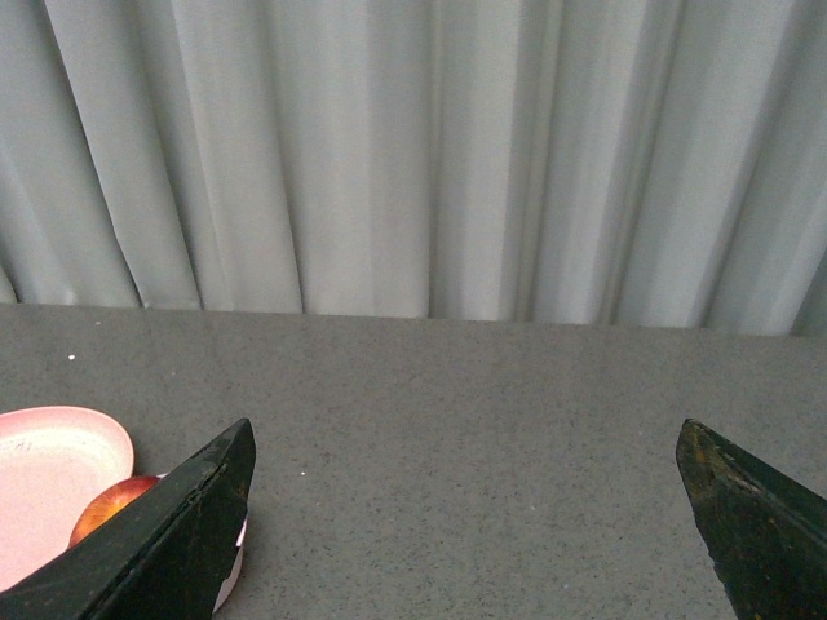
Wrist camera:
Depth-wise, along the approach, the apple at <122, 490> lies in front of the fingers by 15.2 centimeters.
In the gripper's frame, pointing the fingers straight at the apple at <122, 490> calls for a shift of 19.7 centimeters to the left and 19.2 centimeters down.
